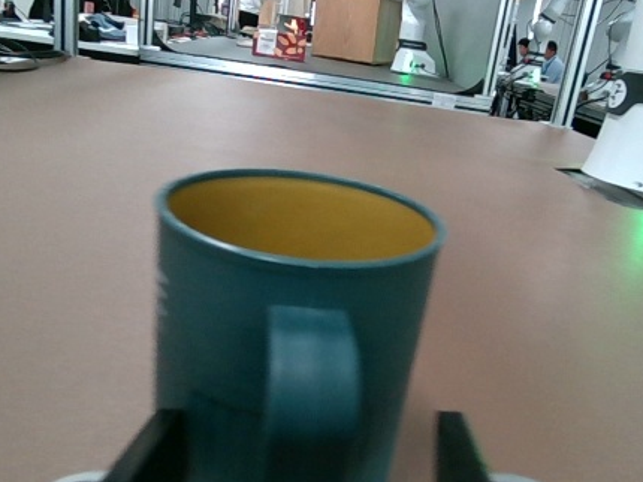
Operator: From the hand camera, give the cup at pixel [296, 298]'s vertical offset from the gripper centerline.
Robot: Shift 1.9 inches up to line up.
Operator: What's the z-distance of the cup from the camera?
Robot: I'd estimate 4.8 inches.
